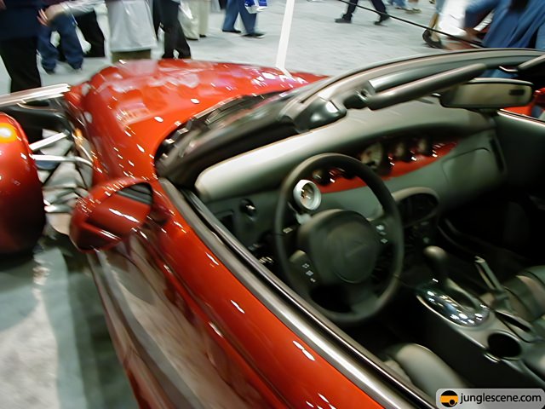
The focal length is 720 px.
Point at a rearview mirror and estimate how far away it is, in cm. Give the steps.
Pixel: (488, 94)
Endpoints: (440, 97), (531, 91)
Apparent span = sqrt((531 - 440)^2 + (97 - 91)^2) = 91 px
Actual span ≈ 23.0 cm
Distance = focal length * actual span / apparent span = 720 * 23.0 / 91 = 182.0 cm
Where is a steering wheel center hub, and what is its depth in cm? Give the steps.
Pixel: (341, 244)
Endpoints: (308, 221), (374, 267)
Apparent span = sqrt((374 - 308)^2 + (267 - 221)^2) = 80 px
Actual span ≈ 18.3 cm
Distance = focal length * actual span / apparent span = 720 * 18.3 / 80 = 164.7 cm
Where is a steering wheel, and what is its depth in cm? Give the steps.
Pixel: (338, 245)
Endpoints: (312, 157), (360, 320)
Apparent span = sqrt((360 - 312)^2 + (320 - 157)^2) = 170 px
Actual span ≈ 39.0 cm
Distance = focal length * actual span / apparent span = 720 * 39.0 / 170 = 165.2 cm
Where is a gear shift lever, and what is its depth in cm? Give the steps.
Pixel: (450, 293)
Endpoints: (423, 250), (473, 325)
Apparent span = sqrt((473 - 423)^2 + (325 - 250)^2) = 90 px
Actual span ≈ 21.8 cm
Distance = focal length * actual span / apparent span = 720 * 21.8 / 90 = 174.4 cm
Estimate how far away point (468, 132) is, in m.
2.12
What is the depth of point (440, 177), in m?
2.06
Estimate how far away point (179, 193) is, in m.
1.65
